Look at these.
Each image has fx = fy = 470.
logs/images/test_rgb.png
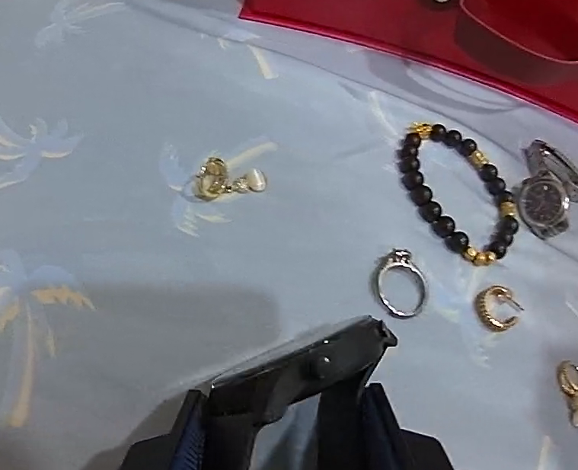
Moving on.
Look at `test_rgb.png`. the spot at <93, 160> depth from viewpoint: 0.167 metres.
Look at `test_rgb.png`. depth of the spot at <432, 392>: 0.143 metres.
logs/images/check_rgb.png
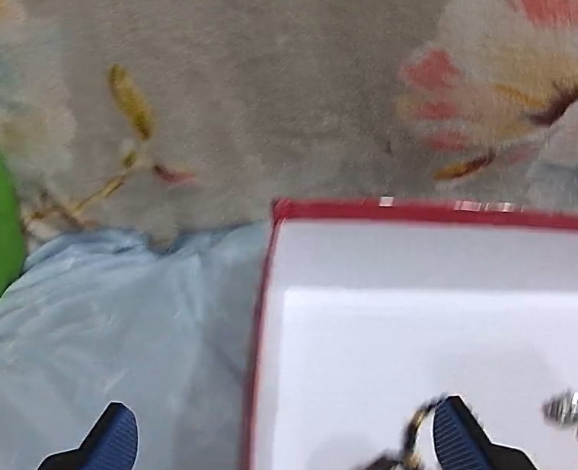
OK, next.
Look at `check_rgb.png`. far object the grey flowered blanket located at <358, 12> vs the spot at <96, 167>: The spot at <96, 167>.
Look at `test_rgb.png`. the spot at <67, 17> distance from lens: 0.216 metres.
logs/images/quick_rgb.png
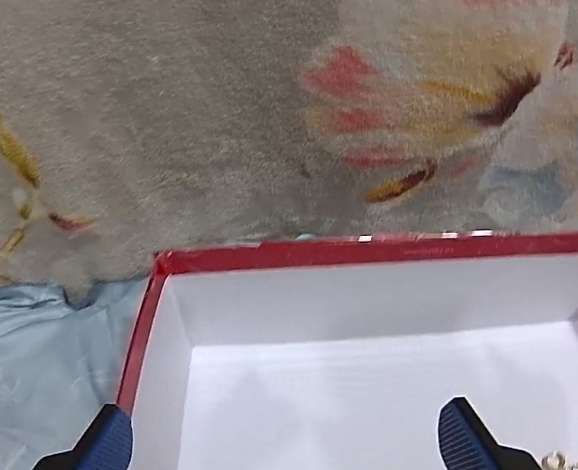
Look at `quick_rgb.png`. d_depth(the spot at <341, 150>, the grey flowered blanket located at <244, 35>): 0.059 metres.
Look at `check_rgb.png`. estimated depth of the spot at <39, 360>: 0.335 metres.
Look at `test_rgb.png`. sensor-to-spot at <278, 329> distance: 0.145 metres.
